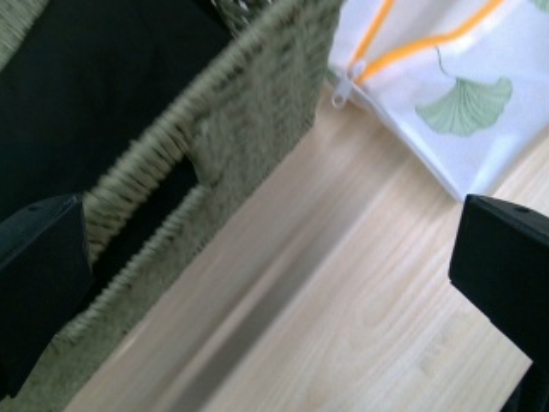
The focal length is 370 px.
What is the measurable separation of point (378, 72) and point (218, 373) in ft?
0.66

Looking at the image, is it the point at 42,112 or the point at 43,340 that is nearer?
the point at 43,340

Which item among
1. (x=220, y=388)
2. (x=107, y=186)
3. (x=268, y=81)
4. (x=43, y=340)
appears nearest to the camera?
(x=43, y=340)

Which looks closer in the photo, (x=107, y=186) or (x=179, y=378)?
(x=107, y=186)

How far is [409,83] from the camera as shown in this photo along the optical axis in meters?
0.24

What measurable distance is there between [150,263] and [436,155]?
0.571 feet

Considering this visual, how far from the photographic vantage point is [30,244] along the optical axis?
0.06 meters

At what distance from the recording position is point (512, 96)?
23.7cm

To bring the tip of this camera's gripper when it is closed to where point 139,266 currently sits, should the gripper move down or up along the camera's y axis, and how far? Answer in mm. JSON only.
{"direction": "down", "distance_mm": 29}

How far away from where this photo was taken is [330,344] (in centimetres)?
20.0

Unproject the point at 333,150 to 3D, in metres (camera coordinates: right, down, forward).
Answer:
(0.035, -0.034, 0.230)

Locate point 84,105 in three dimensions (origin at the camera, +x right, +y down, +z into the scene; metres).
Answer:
(-0.083, -0.044, 0.157)

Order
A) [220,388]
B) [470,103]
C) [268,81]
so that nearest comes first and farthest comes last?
1. [268,81]
2. [220,388]
3. [470,103]

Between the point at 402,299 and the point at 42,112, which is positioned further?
the point at 402,299

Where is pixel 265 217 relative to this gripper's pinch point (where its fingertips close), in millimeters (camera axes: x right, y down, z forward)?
(-2, 11, 111)

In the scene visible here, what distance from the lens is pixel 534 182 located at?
0.734 feet

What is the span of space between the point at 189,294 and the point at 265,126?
104 millimetres

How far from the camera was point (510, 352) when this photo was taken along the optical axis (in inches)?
7.84

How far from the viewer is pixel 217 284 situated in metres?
0.21

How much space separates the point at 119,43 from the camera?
0.16 metres

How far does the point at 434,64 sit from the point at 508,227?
0.19 metres

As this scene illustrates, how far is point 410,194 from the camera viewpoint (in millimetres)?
222

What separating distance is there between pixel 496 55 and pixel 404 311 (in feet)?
0.56

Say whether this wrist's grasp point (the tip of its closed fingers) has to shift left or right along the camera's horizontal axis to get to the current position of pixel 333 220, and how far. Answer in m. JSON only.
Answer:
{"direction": "right", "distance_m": 0.038}

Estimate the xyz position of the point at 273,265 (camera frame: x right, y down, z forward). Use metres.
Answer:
(-0.001, 0.033, 0.211)

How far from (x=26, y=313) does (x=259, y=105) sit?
0.355ft

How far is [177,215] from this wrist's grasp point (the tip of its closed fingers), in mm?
54
